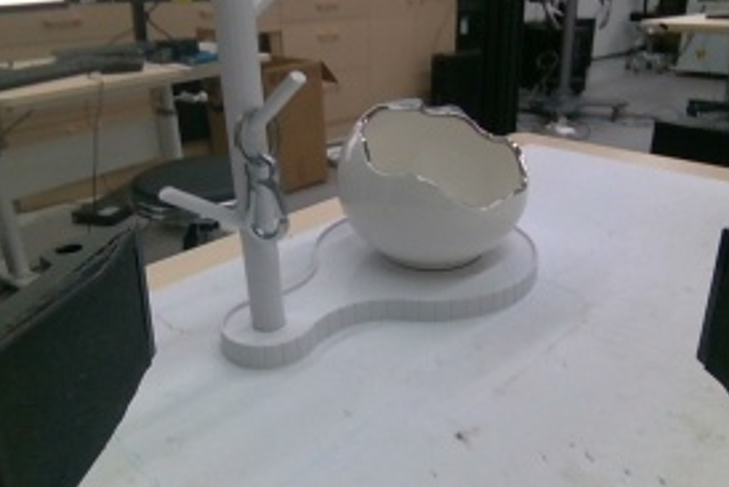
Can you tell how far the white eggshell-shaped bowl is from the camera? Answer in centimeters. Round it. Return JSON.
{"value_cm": 36}

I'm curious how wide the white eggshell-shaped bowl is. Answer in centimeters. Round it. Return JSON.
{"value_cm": 13}

